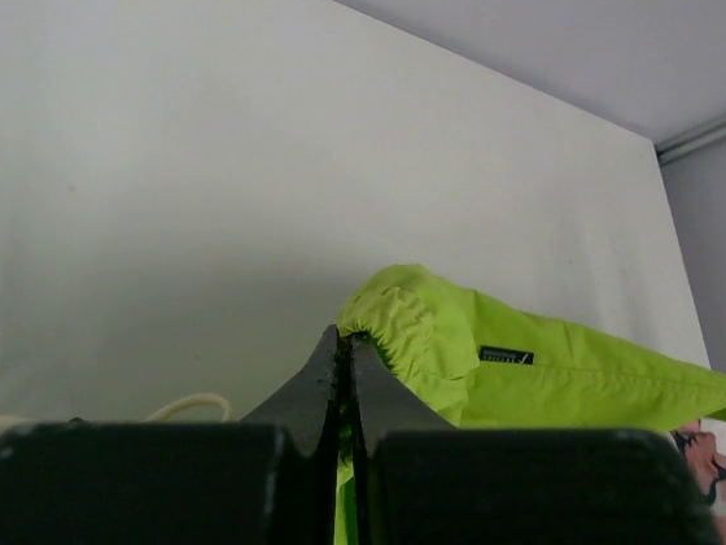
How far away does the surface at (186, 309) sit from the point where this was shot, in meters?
0.31 meters
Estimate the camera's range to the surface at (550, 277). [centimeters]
54 centimeters
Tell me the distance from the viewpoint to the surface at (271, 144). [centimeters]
39 centimeters
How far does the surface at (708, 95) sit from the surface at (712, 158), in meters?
0.14 meters
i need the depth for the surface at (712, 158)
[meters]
0.82 meters
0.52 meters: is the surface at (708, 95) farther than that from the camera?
yes
